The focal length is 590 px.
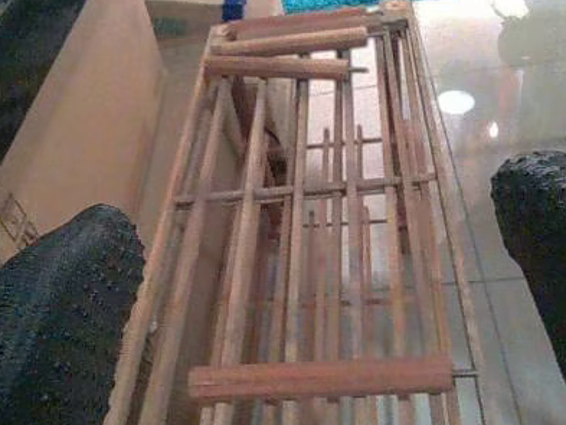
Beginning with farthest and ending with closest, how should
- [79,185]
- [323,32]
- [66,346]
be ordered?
[323,32] > [79,185] > [66,346]

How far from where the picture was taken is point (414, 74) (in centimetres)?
58.9

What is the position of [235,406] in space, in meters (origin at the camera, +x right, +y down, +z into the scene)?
(-0.032, 0.128, 0.395)

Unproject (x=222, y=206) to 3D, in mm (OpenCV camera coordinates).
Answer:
(-55, -6, 526)

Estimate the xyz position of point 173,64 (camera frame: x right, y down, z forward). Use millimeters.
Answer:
(-150, -202, 784)

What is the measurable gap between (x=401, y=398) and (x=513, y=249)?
0.30m

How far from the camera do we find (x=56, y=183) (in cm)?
43.6

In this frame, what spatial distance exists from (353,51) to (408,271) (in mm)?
271

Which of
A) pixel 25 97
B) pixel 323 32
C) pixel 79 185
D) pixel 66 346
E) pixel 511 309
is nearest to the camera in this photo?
pixel 66 346

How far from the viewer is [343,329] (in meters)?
0.44

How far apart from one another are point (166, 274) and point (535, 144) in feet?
2.72

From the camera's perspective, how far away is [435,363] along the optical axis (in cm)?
36.3

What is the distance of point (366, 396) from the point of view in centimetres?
37.4

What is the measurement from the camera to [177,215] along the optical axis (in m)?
0.52

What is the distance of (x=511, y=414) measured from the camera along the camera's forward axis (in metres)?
0.80

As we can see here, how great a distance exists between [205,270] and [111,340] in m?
0.41

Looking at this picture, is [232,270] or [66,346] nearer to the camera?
[66,346]

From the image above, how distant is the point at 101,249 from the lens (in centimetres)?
8.7

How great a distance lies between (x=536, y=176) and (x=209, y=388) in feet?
1.07

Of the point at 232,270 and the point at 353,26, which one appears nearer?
the point at 232,270

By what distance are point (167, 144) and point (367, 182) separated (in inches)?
10.93

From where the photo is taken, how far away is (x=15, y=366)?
63 mm

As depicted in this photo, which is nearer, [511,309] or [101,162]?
[101,162]
